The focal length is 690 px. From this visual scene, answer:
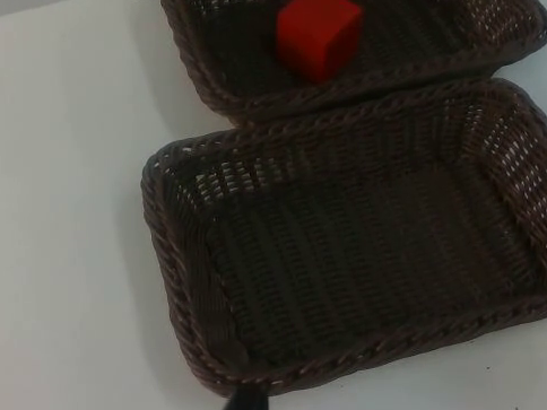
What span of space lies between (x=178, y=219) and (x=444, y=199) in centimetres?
20.5

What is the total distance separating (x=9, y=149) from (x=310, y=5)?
0.868 feet

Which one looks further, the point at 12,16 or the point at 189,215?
the point at 12,16

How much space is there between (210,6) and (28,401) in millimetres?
362

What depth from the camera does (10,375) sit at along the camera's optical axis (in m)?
0.457

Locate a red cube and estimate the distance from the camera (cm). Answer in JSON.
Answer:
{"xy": [319, 29], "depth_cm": 54.8}

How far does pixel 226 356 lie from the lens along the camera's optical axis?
416mm

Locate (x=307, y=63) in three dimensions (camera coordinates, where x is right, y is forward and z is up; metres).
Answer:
(0.028, 0.570, 0.114)

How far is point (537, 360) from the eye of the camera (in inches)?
18.57

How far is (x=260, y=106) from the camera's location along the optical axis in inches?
19.69

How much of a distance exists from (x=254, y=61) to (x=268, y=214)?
15.5 centimetres

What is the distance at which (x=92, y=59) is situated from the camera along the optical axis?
0.620 metres

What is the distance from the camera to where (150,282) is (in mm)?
498

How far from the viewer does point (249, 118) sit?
50.3cm

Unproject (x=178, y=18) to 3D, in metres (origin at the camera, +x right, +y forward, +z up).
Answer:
(-0.074, 0.549, 0.144)

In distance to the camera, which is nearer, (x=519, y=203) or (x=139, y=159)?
(x=519, y=203)

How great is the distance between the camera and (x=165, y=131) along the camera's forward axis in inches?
22.73

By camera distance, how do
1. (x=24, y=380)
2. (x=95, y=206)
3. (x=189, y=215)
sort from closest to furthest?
(x=24, y=380) < (x=189, y=215) < (x=95, y=206)
